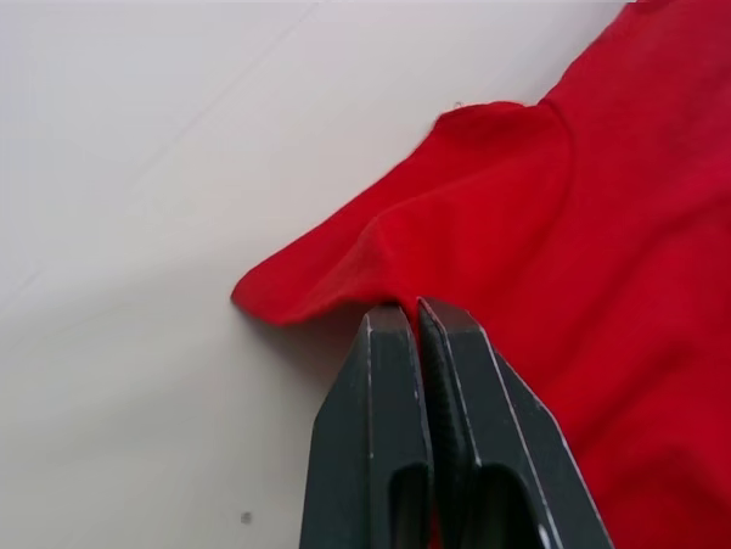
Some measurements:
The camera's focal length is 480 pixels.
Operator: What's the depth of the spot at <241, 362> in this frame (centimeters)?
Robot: 15.0 cm
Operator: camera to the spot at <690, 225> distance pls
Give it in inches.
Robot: 6.6 in
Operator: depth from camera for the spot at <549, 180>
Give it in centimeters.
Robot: 17.5 cm
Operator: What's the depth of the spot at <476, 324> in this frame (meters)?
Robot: 0.076 m
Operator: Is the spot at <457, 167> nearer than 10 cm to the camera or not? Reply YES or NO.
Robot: NO
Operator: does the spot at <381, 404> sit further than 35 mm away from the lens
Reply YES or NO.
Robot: YES
